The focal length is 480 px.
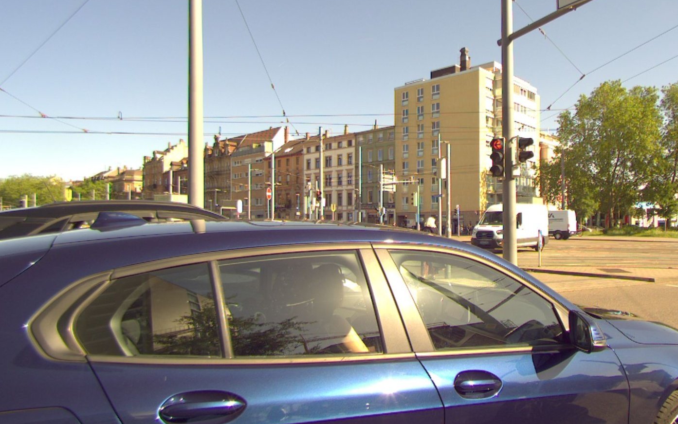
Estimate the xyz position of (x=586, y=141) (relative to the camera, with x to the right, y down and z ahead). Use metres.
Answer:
(33.67, -9.19, 62.64)

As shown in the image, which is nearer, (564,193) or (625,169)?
(564,193)

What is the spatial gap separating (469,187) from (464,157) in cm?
420

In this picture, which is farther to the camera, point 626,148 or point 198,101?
point 626,148

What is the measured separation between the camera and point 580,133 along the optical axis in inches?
2623

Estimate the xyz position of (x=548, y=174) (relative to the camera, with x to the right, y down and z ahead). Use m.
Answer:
(29.06, -4.99, 64.32)

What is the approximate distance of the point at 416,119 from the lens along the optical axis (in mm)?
74331

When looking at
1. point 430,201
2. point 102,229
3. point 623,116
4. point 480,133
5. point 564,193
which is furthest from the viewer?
point 430,201

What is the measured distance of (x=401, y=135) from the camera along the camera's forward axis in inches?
3024

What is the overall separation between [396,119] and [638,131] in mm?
35226

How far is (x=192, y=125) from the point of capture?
28.6 ft

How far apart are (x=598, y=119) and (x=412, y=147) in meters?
26.6

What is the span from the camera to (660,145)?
56.4 meters

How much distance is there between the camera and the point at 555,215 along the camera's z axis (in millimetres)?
43836

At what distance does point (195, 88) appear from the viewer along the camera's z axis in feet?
28.8

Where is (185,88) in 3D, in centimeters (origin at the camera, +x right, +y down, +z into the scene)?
(-271, -211, 883)

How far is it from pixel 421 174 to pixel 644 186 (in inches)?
1205

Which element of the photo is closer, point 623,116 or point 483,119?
point 623,116

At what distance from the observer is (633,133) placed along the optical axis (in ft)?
193

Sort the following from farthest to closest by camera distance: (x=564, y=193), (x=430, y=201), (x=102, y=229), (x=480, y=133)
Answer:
1. (x=430, y=201)
2. (x=480, y=133)
3. (x=564, y=193)
4. (x=102, y=229)

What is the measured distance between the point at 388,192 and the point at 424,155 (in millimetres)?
9595

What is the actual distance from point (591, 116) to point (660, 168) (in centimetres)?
1067

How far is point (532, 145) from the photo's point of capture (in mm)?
76396
